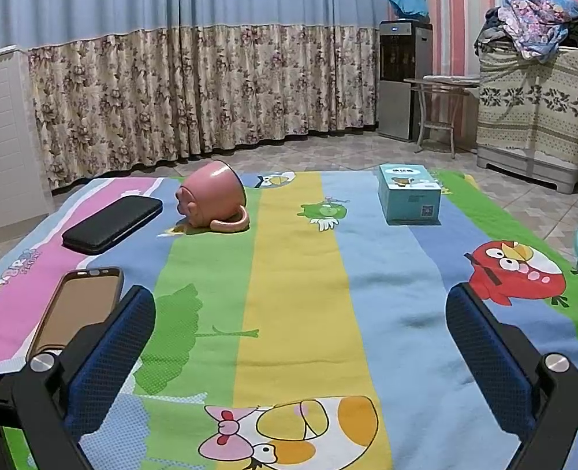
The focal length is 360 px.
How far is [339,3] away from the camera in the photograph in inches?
98.08

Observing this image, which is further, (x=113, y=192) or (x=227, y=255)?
(x=113, y=192)

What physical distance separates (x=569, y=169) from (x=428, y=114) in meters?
1.317

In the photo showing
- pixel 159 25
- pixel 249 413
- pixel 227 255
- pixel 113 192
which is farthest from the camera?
pixel 159 25

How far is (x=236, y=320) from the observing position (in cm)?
29.9

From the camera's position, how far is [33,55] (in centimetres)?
153.7

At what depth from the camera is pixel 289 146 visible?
2.716 meters

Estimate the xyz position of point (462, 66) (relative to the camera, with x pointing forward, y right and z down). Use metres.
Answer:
(2.407, 1.409, -1.326)

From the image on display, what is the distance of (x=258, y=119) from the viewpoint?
263.0 cm

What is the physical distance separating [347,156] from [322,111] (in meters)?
0.648

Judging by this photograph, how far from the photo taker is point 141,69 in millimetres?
1990

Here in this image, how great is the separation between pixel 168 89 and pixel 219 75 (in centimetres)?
38.7

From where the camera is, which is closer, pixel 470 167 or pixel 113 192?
pixel 113 192

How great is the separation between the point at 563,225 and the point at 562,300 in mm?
1486

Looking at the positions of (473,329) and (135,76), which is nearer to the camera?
(473,329)

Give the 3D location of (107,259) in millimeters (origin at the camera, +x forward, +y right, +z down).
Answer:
(378, -210, 34)

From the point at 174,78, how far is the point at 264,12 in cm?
85.1

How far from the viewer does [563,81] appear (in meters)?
1.425

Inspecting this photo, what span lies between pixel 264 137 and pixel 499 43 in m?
1.859

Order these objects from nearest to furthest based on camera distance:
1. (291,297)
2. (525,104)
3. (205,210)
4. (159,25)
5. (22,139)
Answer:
(291,297) < (205,210) < (22,139) < (525,104) < (159,25)

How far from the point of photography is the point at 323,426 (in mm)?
192

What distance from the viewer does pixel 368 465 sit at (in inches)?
6.46

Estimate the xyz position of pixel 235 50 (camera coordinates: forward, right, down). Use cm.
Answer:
(229.1, -39.5, -130.8)
